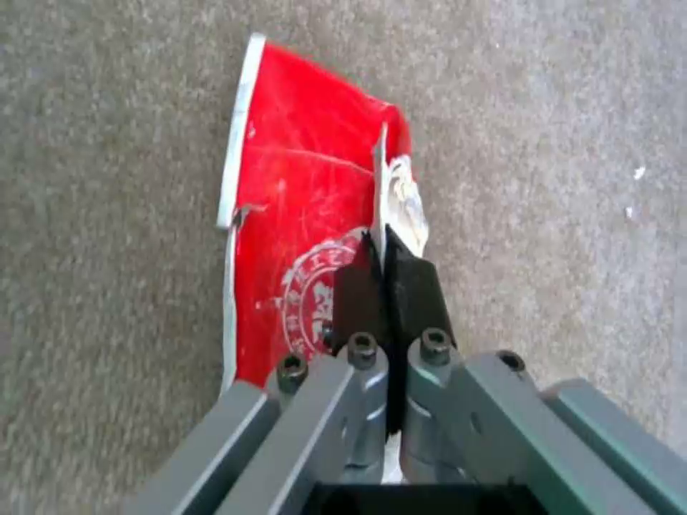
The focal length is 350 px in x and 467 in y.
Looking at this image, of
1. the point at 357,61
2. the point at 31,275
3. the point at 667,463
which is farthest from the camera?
the point at 357,61

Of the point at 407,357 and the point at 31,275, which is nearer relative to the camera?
the point at 407,357

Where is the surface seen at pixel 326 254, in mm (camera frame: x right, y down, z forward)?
(-7, -1, 144)

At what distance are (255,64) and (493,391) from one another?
134 mm

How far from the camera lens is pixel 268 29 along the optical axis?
158mm

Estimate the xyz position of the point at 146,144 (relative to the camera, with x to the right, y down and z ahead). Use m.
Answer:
(-0.078, -0.033, 0.137)

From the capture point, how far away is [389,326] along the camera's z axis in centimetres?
10.4

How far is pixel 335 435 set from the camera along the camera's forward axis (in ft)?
0.238

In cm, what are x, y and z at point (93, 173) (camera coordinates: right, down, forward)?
(-9.3, -2.3, 12.9)

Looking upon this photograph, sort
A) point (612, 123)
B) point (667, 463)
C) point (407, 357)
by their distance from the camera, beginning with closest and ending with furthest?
point (667, 463) → point (407, 357) → point (612, 123)

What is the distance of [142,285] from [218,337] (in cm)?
3.3

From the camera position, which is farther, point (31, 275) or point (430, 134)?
point (430, 134)

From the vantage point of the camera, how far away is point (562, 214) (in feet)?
0.822

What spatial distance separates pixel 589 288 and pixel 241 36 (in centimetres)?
26.9

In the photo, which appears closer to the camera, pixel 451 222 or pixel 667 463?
pixel 667 463

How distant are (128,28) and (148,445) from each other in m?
0.121

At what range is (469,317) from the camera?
0.209m

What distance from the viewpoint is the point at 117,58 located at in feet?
0.435

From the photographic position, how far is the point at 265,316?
0.462ft

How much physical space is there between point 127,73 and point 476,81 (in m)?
0.186

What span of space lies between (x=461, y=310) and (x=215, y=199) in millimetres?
143

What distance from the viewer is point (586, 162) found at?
0.867 feet

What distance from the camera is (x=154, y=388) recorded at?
0.137 metres
